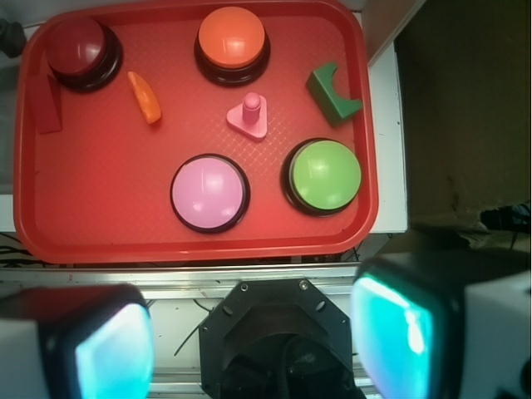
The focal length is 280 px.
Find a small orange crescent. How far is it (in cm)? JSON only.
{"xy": [146, 97], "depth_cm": 28.5}
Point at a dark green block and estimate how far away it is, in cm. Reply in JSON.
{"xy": [332, 95], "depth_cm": 28.9}
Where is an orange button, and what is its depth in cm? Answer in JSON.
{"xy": [233, 42], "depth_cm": 27.4}
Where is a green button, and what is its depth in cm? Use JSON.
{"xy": [324, 174], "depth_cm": 27.4}
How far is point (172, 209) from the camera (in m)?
0.289
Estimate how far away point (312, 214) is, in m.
0.296
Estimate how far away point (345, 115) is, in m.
0.290
